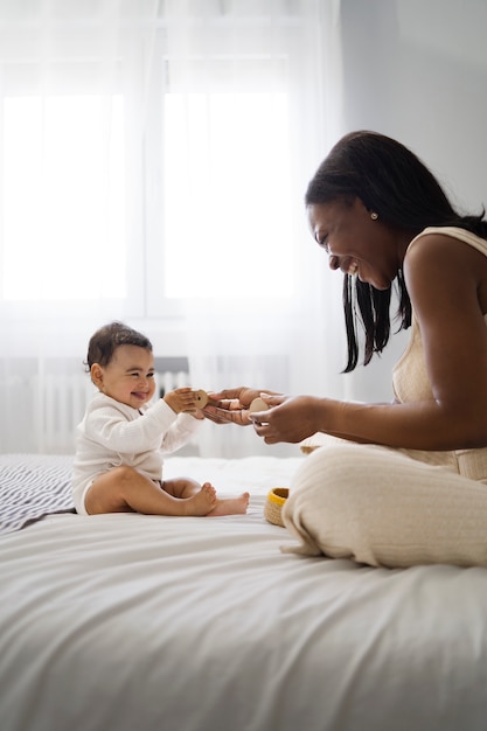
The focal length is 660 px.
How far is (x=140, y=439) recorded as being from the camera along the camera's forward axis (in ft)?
4.51

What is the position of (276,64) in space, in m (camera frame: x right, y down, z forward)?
(0.16, -1.43, 3.15)

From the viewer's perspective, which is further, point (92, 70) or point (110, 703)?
point (92, 70)

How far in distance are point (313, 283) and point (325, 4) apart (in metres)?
1.32

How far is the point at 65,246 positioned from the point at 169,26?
1.16m

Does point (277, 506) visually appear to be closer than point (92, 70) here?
Yes

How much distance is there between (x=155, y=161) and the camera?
10.7 feet

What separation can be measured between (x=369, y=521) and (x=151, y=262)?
2616 millimetres

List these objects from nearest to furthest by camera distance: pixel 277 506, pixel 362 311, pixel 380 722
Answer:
pixel 380 722 < pixel 277 506 < pixel 362 311

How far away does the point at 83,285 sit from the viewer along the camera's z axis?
3205 millimetres

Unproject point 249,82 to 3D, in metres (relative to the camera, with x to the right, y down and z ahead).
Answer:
(0.03, -1.35, 3.16)

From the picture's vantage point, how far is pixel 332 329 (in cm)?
313

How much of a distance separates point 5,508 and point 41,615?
58 centimetres

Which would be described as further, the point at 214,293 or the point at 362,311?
the point at 214,293

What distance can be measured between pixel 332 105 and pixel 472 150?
0.71 m

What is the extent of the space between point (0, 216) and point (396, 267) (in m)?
2.49

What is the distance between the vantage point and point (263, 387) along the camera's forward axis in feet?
10.3

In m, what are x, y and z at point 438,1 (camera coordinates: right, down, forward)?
(0.95, -1.77, 3.22)

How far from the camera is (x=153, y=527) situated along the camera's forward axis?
3.56ft

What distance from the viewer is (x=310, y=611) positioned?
0.73 meters

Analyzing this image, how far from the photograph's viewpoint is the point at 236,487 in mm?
1602

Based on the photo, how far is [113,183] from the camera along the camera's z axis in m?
3.24

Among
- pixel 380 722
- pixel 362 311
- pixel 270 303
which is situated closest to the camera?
pixel 380 722
